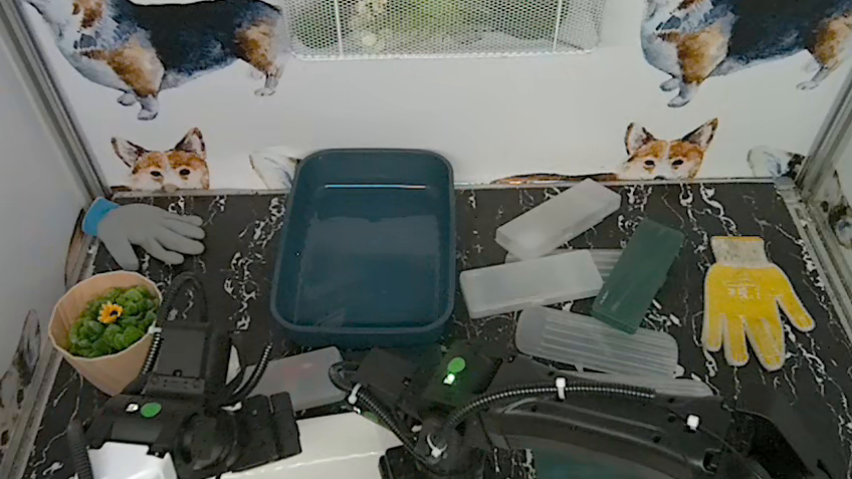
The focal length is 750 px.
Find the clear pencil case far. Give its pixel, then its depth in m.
(536, 228), 1.139 m
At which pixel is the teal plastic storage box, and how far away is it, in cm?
(365, 246), 115.9 cm
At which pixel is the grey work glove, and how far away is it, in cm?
(130, 229), 118.5 cm
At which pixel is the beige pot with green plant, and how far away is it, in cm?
(93, 315), 93.2 cm
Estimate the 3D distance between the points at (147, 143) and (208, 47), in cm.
22.2
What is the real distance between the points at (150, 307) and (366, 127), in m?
0.453
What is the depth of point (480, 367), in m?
0.620
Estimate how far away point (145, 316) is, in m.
0.935
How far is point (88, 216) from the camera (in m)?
1.224
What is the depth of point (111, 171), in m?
1.242
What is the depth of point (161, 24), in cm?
104.4
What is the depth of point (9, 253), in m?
0.816
